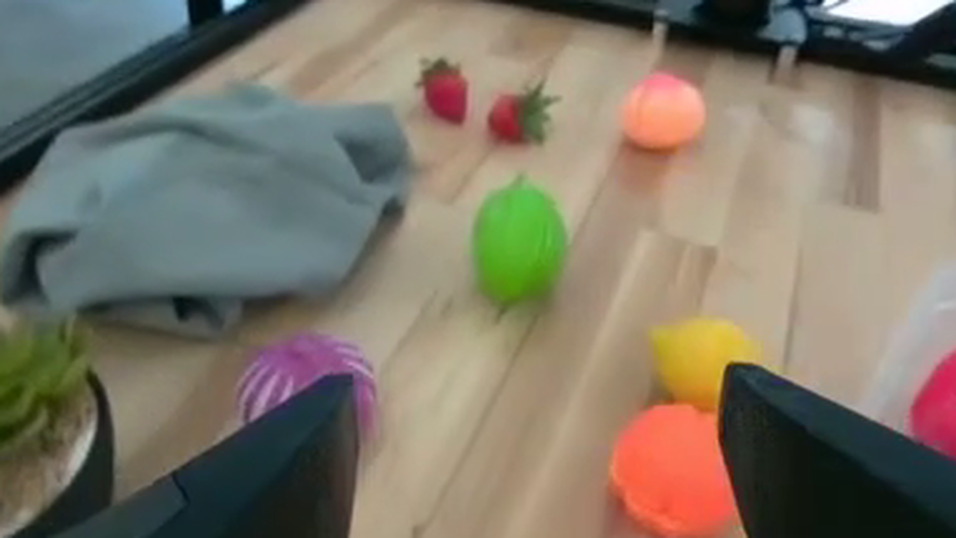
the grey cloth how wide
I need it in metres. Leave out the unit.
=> 0.183
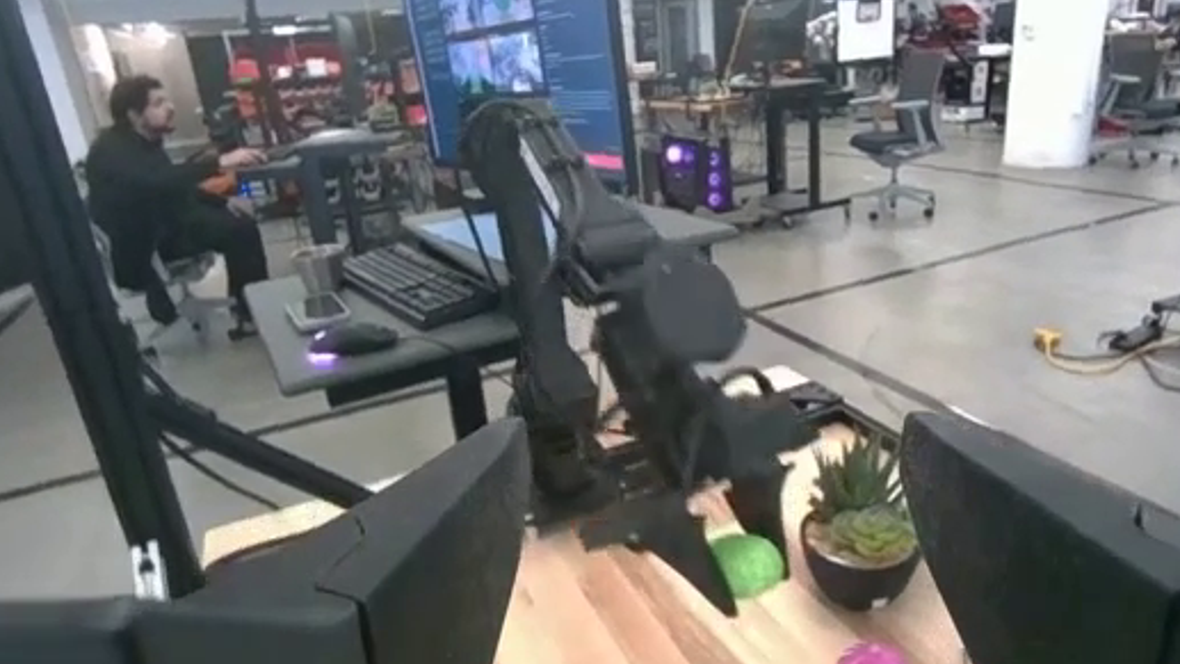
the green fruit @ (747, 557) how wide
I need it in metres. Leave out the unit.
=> 0.037
